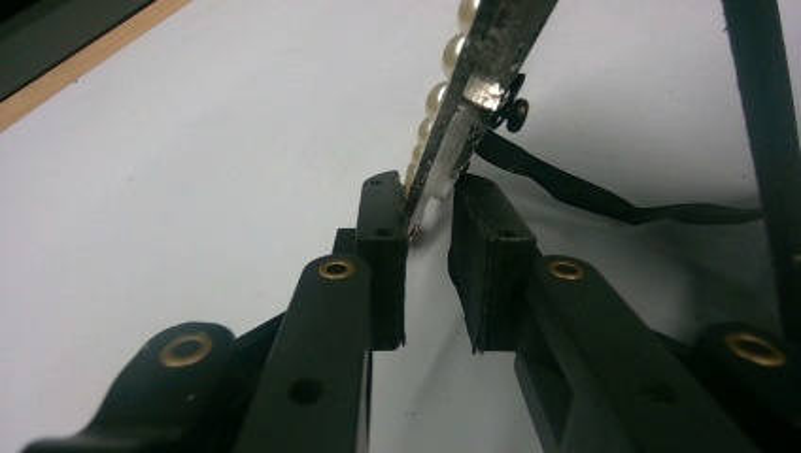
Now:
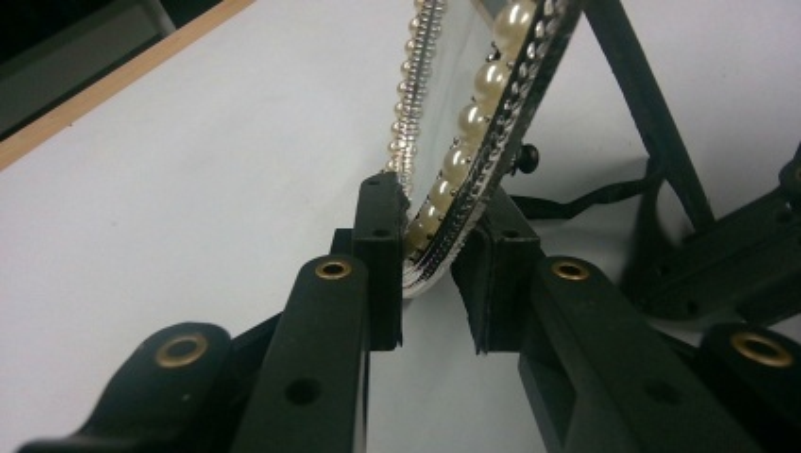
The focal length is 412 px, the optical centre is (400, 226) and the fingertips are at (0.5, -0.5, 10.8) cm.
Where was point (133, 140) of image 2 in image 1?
[142, 96]
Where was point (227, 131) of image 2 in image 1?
[242, 86]
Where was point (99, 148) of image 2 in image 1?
[106, 105]
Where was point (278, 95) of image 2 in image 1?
[295, 48]
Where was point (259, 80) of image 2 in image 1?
[274, 33]
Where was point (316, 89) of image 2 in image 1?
[335, 42]
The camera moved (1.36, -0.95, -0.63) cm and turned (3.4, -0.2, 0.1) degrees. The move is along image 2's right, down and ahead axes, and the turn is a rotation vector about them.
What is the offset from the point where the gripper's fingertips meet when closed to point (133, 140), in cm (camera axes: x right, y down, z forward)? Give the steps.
Same point in image 1: (142, 96)
Lens distortion: small
With the camera's turn undone = (142, 96) rotated by (-3.4, 0.2, -0.1) degrees = (148, 123)
Parallax in y = 123 - 140 = -17 px
Pixels from centre = 123 - 226 = -103 px
Depth = (focal length × move down - pixels from centre × move ahead) / parallax = (412 × (-0.95) - (-103) × (-0.63)) / (-17) = (-391.4 - 64.89) / (-17) = -456.29 / (-17) = 26.8 cm
Right of the camera ≈ -17.6 cm
Down from the camera ≈ -5.7 cm
Offset = (right, down, depth) - fingertips = (-17.6, -5.7, 26.8) - (0.5, -0.5, 10.8) = (-18.1, -5.2, 16.0) cm
Between the fingers? no
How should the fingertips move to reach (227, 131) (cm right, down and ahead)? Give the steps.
Same point in image 1: (242, 86)
Lens distortion: small
With the camera's turn undone = (242, 86) rotated by (-3.4, 0.2, -0.1) degrees = (246, 113)
Parallax in x = 246 - 227 = 19 px
Pixels from centre = 246 - 400 = -154 px
Depth = (focal length × move right - pixels from centre × move ahead) / parallax = (412 × 1.36 - (-154) × (-0.63)) / 19 = (560.32 - 97.02) / 19 = 463.3 / 19 = 24.4 cm
Right of the camera = (x - centre x) × depth / focal length = (227 - 400) × 24.4 / 412 = -10.2 cm
Down from the camera = (y - centre y) × depth / focal length = (131 - 226) × 24.4 / 412 = -5.6 cm
Offset = (right, down, depth) - fingertips = (-10.2, -5.6, 24.4) - (0.5, -0.5, 10.8) = (-10.7, -5.1, 13.6) cm
Between the fingers? no
